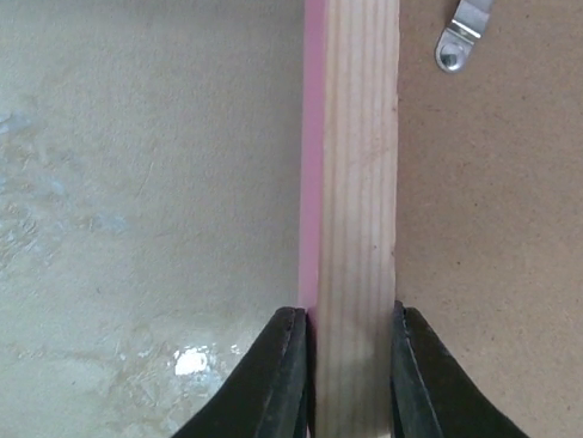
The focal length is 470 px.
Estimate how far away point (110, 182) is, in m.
0.20
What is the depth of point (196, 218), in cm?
20.6
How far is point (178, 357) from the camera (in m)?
0.21
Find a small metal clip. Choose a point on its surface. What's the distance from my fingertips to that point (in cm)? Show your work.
Where the fingertips would meet: pixel (349, 333), depth ≈ 9.5 cm
Small metal clip: pixel (467, 25), depth ≈ 20.3 cm
Ahead = object depth − fingertip depth = 20.3 − 9.5 = 10.8 cm
Right of the fingertips ≈ 5.3 cm
Down from the fingertips ≈ -9.6 cm
Total distance = √(ahead² + right² + down²) = √(10.8² + 5.3² + (-9.6)²) = 15.4 cm
